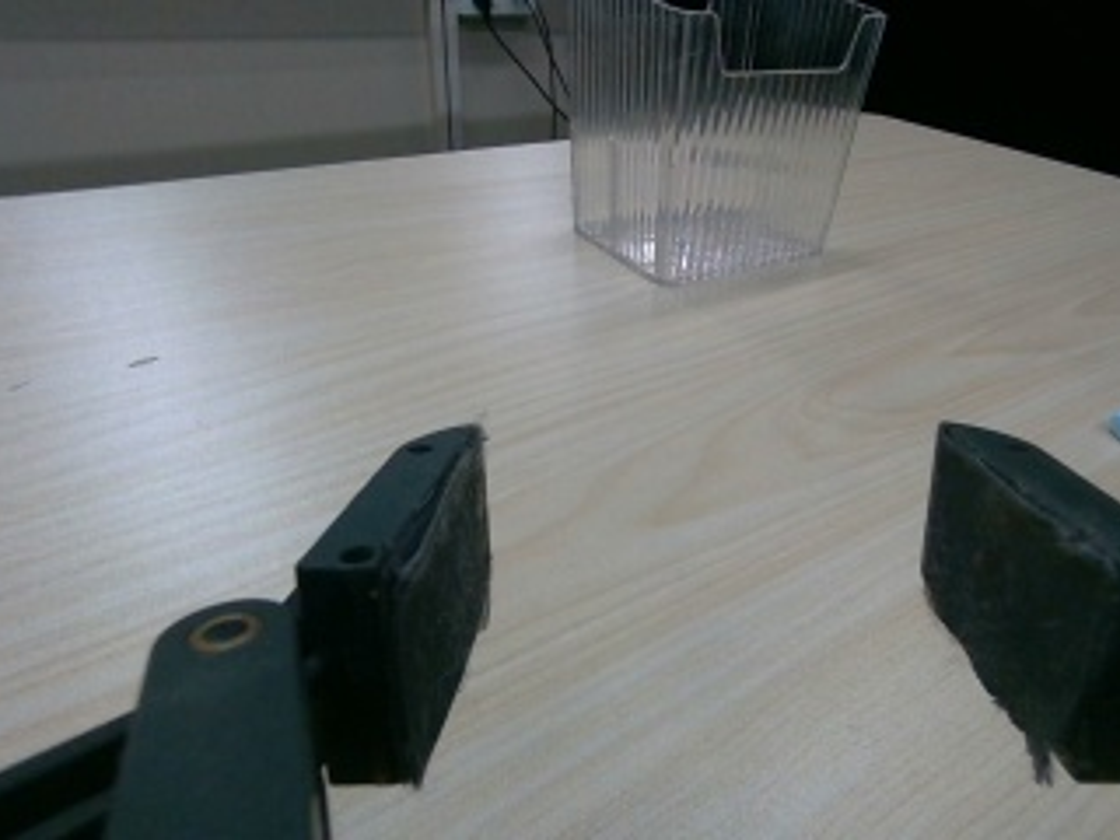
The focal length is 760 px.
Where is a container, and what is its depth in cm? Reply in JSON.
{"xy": [715, 96], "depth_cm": 28.0}
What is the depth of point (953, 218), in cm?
42.3
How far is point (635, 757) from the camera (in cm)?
13.9
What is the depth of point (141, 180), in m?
1.224
